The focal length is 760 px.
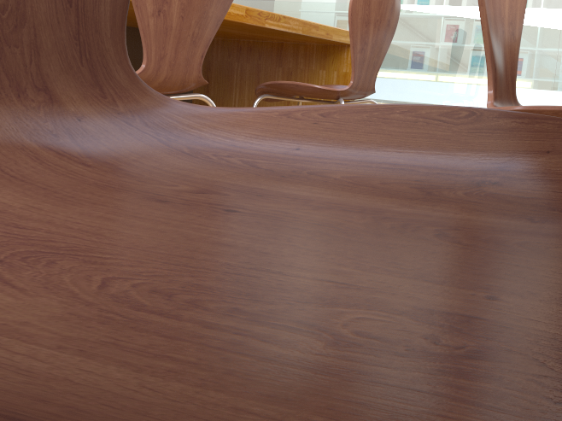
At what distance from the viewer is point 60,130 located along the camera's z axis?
302 mm

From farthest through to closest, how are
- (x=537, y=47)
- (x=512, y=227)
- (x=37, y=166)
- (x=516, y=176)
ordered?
1. (x=537, y=47)
2. (x=516, y=176)
3. (x=37, y=166)
4. (x=512, y=227)

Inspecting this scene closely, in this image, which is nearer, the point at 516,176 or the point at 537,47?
the point at 516,176

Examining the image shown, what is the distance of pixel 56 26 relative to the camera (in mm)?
313

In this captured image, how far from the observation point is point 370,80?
2332mm

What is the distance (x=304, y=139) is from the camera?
1.24 ft

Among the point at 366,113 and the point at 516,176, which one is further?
the point at 366,113

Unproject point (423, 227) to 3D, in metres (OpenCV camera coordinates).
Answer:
(0.05, 0.01, 0.24)

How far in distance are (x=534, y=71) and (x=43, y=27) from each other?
2.66m

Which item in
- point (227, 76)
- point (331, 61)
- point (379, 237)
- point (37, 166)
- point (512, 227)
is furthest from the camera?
point (227, 76)

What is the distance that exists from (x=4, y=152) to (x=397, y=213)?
0.14m

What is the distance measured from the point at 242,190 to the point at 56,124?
0.26ft

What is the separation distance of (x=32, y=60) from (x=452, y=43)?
2695 mm

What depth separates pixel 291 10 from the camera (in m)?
3.07

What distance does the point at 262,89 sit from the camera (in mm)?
2302

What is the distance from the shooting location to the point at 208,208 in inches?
9.8

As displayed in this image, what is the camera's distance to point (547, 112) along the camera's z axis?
107 cm

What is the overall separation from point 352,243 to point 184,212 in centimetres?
6

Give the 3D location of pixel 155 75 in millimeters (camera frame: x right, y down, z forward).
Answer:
(-235, -252, 1405)

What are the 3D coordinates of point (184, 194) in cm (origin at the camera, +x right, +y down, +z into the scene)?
(-3, -1, 27)

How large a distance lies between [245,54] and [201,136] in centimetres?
278

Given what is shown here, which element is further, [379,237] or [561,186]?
[561,186]

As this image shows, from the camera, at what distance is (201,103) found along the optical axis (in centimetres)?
320
